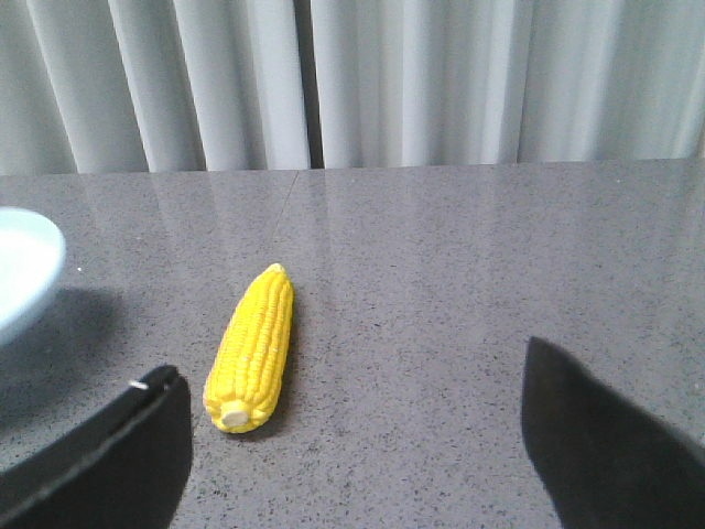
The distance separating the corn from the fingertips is 26.9 centimeters.
